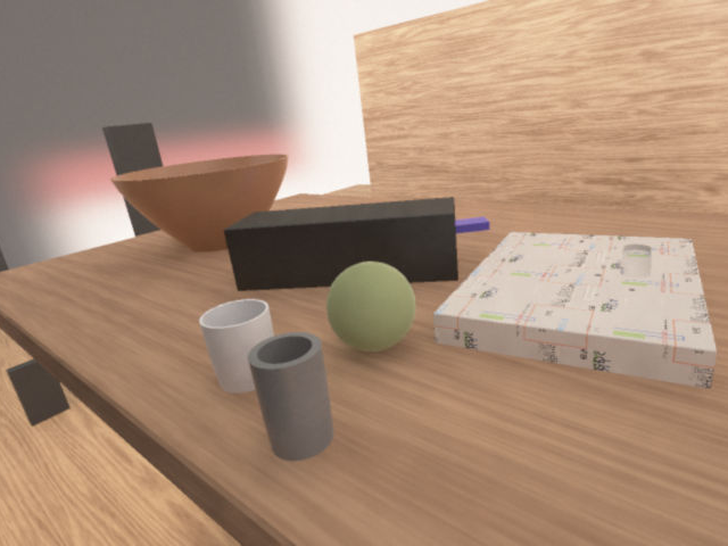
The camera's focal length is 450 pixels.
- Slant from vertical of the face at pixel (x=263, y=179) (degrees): 25 deg
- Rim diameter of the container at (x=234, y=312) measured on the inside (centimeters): 4 centimetres
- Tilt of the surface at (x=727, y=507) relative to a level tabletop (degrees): 0 deg
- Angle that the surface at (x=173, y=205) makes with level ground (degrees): 60 deg
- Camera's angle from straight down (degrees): 70 deg
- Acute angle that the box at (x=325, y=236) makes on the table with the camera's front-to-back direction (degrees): 77 deg
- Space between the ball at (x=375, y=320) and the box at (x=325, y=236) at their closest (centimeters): 8 centimetres
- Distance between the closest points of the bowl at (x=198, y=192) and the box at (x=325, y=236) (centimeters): 6 centimetres
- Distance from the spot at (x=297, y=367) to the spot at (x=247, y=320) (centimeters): 11 centimetres
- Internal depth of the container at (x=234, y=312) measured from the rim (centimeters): 4 centimetres
